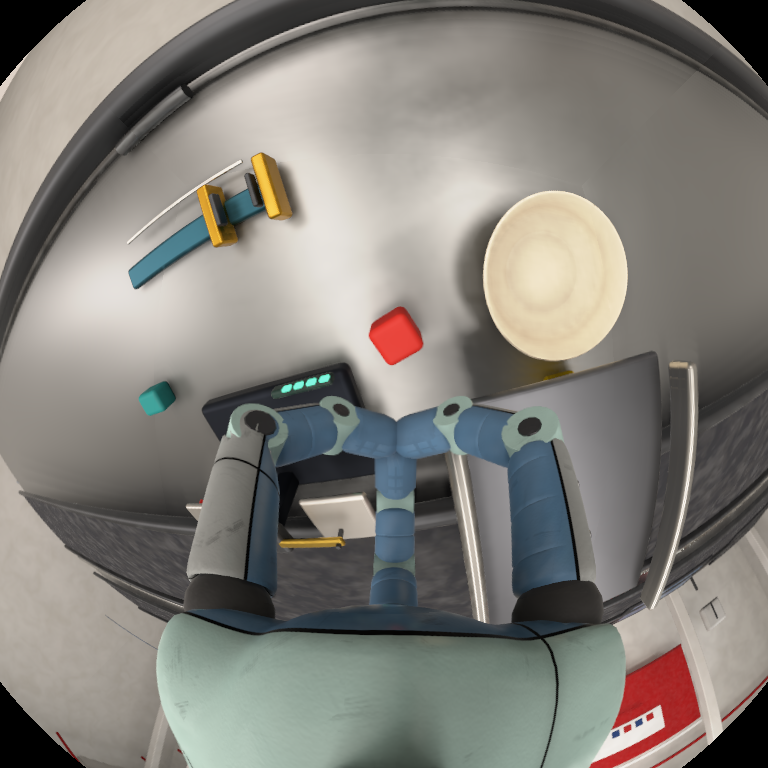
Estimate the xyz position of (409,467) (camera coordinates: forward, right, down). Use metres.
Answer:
(0.117, 0.011, 0.034)

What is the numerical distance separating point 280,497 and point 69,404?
51.5 cm

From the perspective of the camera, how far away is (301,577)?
0.405 meters

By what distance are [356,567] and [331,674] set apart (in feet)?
1.415

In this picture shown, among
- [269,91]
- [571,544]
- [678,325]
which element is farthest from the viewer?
[678,325]

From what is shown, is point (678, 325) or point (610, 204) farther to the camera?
point (678, 325)

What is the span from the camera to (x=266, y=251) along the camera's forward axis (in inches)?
8.84

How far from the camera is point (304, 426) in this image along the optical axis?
88 millimetres

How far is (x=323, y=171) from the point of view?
192mm

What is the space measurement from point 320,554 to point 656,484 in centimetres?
40.4

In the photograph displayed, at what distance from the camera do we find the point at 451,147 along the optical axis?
0.178 m

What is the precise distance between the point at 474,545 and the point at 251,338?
0.841 ft

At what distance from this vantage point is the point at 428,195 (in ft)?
0.655

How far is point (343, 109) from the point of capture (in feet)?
0.537

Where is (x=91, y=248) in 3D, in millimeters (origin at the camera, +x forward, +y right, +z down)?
(208, -370, -172)

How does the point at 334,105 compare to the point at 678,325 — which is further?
the point at 678,325

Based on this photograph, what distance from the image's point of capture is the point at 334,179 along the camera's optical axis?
0.195 m

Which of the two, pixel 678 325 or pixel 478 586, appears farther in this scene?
pixel 678 325

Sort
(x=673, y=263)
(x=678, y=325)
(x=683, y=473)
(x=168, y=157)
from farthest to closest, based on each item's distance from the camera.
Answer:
1. (x=678, y=325)
2. (x=673, y=263)
3. (x=168, y=157)
4. (x=683, y=473)

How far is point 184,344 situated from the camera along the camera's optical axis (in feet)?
0.880

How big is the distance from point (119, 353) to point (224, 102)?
32.5cm

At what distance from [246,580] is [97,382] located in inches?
19.48

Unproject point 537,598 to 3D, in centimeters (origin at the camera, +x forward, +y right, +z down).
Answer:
(3.8, 2.8, 3.9)
